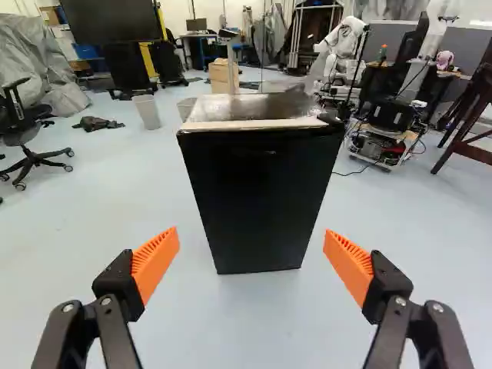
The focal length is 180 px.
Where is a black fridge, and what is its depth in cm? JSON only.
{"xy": [261, 203], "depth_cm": 66.8}
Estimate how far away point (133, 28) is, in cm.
297.4
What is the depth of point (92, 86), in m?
4.343
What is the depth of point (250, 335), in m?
0.799
